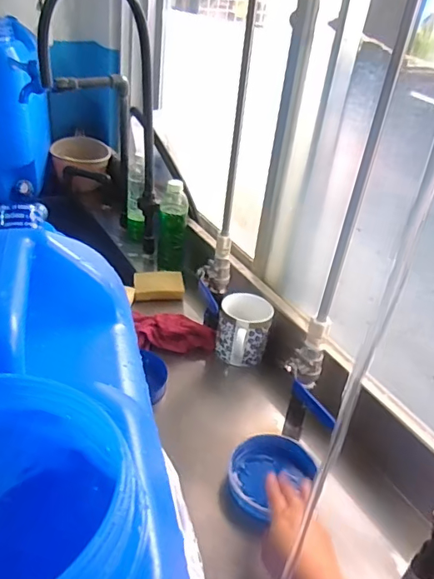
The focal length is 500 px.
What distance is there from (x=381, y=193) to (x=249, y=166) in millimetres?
421

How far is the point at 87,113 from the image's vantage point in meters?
1.502

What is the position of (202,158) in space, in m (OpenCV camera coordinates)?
(-0.043, -0.388, 1.480)

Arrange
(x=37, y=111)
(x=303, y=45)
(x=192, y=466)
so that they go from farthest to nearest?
(x=37, y=111) > (x=303, y=45) > (x=192, y=466)

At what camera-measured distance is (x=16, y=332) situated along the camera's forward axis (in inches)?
9.95

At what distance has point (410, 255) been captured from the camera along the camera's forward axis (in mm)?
714

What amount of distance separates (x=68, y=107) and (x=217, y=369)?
95.0 cm

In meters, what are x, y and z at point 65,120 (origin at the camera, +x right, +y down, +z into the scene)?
(-0.443, -0.493, 1.436)

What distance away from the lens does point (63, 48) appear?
1.314m

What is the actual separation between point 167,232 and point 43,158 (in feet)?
1.759

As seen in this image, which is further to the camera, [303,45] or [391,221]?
[303,45]

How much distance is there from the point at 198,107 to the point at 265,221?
61.7 centimetres

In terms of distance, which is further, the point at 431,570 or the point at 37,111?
the point at 37,111

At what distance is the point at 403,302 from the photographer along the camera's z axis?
73.3 centimetres

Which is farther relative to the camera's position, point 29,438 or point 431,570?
point 431,570

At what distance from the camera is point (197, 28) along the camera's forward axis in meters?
1.348

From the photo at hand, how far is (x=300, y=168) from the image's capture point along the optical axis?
0.913m

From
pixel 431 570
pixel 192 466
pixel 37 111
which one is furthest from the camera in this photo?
pixel 37 111

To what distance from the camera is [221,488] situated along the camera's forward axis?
2.172ft

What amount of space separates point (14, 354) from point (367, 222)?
638 millimetres

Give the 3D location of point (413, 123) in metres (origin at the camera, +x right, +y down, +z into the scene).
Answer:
(0.257, -0.217, 0.666)

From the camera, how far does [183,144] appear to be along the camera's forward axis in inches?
57.48
